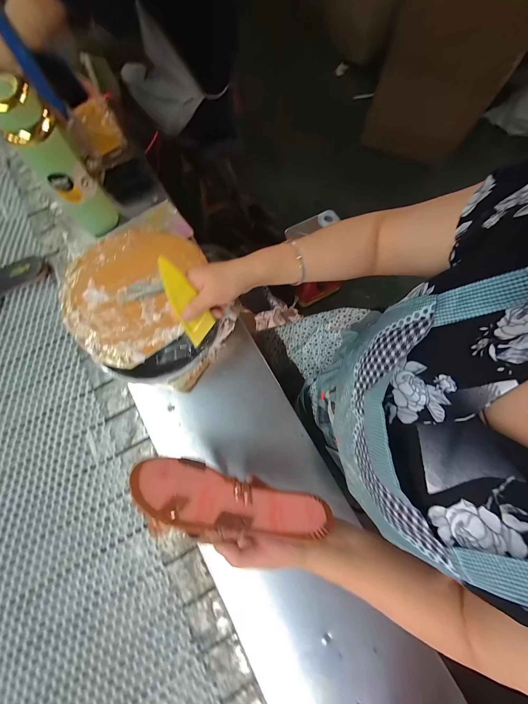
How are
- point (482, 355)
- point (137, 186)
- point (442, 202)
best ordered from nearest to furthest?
point (482, 355), point (442, 202), point (137, 186)

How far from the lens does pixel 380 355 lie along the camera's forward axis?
26.7 centimetres

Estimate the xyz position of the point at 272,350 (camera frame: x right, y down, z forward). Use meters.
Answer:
(0.019, -0.003, 0.619)

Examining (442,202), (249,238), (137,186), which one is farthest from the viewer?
(249,238)

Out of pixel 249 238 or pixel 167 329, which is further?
pixel 249 238

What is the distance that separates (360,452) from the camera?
27.5cm

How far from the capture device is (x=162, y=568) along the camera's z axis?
427mm

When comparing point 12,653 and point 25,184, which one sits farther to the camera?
point 25,184

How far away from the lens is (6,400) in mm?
499

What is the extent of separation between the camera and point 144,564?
0.431 meters

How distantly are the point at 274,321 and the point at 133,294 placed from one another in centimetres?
78.2

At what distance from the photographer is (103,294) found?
1.449 feet

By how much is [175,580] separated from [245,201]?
1.559 meters

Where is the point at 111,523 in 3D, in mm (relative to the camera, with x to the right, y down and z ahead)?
(-260, 293, 444)

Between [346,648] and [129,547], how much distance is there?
36.8cm

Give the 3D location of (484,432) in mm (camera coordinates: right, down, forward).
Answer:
(160, 59, 188)

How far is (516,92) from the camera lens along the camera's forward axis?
1.628m

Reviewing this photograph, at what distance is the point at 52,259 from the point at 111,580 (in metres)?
0.642

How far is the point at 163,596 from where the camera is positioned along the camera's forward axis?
1.365 feet

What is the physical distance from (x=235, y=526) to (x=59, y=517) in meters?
0.371

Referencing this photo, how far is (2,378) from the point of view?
512mm

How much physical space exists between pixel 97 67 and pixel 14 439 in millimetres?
862

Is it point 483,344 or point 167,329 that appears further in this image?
point 167,329
